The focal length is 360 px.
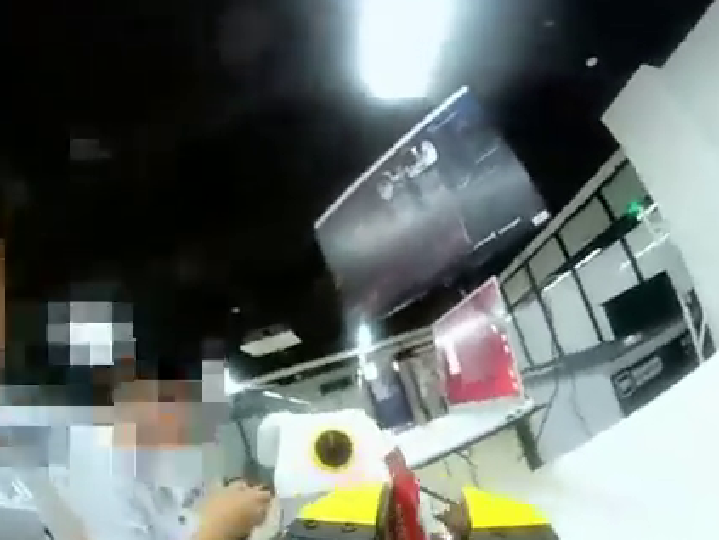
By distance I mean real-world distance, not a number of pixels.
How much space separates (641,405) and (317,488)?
2.302m

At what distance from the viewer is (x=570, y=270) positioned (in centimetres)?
400.0

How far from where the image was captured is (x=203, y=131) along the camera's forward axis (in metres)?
1.894

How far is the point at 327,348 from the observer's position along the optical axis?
504.4cm

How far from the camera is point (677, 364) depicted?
64.47 inches

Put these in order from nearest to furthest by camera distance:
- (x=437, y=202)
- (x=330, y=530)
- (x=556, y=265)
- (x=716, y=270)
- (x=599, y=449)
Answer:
(x=330, y=530)
(x=599, y=449)
(x=437, y=202)
(x=716, y=270)
(x=556, y=265)

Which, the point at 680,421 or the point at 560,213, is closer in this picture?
the point at 680,421

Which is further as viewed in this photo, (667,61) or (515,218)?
(667,61)

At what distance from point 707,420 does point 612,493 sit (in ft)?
0.741

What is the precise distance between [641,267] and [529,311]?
7.389 feet

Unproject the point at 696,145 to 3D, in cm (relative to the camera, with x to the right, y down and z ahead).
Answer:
(217.2, -98.3, 152.2)

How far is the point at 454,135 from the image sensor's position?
0.695m

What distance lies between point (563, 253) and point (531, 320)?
4.380 ft

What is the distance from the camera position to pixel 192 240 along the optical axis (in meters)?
2.691

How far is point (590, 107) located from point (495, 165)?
2.528 meters

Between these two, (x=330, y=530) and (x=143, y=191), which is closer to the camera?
(x=330, y=530)

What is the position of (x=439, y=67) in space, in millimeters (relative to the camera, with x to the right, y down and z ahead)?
(417, -1241, 1885)

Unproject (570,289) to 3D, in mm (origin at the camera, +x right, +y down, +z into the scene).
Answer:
(2685, 193, 4055)

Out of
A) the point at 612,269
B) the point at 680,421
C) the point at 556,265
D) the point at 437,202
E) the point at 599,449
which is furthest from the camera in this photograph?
the point at 556,265

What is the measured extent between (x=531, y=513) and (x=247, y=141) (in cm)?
230.9

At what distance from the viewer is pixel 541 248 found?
451.5 centimetres

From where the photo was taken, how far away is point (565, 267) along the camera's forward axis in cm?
409.6

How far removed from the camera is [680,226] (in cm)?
178.6
